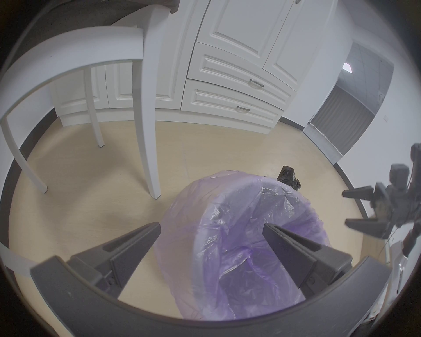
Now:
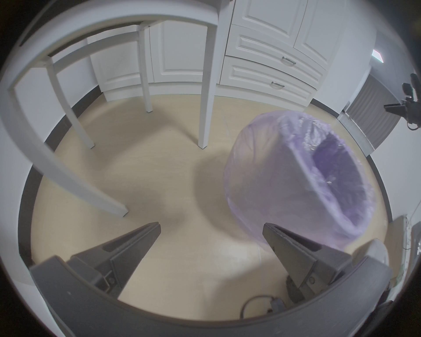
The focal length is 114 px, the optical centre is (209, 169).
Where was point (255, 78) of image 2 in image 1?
[220, 102]
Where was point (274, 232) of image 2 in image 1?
on the gripper
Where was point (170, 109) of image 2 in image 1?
[123, 142]
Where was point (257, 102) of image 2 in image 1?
[222, 127]
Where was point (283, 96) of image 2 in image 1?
[248, 120]
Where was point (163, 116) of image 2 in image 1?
[115, 153]
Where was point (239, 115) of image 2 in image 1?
[201, 147]
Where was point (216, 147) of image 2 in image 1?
[171, 194]
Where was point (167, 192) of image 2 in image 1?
hidden
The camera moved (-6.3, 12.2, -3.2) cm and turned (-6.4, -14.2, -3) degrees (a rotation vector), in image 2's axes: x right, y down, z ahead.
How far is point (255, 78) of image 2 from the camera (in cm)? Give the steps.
Same point in image 1: (220, 102)
Lens distortion: too large to triangulate
Depth by eye ≈ 57.2 cm
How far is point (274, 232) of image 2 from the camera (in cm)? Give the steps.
Same point in image 1: it moves with the camera, so can't triangulate
Depth by eye ≈ 6.8 cm
